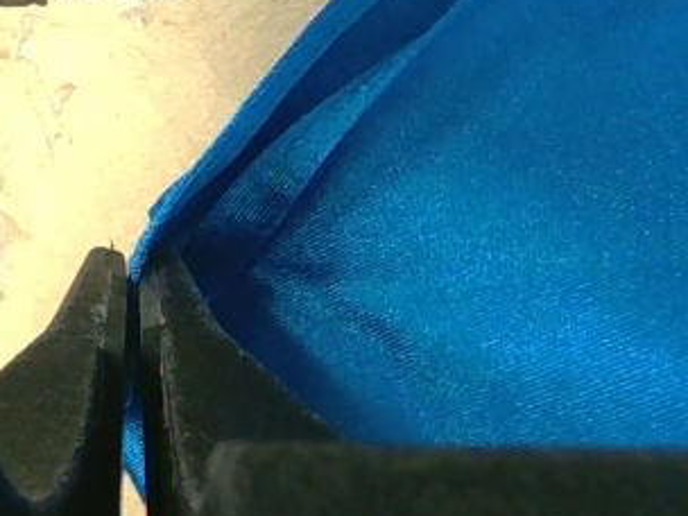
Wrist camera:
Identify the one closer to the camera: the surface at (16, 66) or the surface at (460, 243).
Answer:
The surface at (460, 243)
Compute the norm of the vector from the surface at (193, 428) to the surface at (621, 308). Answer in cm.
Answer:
8.2 cm
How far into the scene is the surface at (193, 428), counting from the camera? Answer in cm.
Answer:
8.0 cm
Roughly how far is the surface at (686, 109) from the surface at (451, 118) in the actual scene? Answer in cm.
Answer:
3.2 cm
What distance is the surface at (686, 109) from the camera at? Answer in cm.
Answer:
13.9 cm
